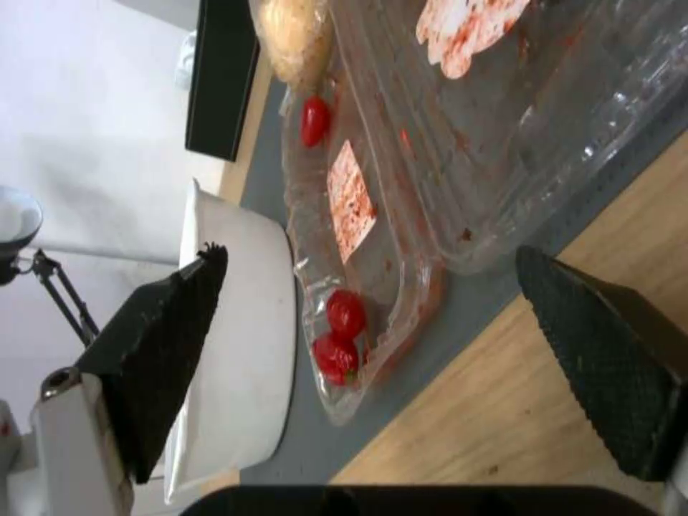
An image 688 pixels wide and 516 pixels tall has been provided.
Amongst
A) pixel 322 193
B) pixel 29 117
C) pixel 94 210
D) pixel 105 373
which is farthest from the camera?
pixel 94 210

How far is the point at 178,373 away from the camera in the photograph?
9.2cm

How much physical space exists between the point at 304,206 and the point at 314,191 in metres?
0.014

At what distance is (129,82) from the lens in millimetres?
700

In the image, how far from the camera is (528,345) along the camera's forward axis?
0.127 m

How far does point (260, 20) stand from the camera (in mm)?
302

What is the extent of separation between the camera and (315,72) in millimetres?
301

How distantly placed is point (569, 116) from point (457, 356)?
0.083 m

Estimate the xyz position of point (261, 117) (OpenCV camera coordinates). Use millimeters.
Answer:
(-130, -156, 533)

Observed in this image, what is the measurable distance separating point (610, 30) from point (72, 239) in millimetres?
1123

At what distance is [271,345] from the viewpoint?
290mm

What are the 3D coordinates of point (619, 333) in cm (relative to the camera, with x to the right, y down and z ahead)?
(6.2, 1.4, 7.9)

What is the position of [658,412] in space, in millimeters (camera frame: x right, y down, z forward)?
(63, 24, 70)

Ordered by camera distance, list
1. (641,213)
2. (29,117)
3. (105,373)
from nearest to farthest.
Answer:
(105,373) → (641,213) → (29,117)

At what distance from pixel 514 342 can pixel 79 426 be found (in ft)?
0.432

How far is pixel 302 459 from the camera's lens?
0.969 ft

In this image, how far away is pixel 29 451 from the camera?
6.5 centimetres

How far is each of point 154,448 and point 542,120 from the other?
0.141 m

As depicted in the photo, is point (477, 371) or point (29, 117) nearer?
point (477, 371)

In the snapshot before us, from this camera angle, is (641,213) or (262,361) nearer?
(641,213)

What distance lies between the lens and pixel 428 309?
173mm

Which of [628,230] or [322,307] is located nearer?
[628,230]

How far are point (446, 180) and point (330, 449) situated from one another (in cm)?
17.2
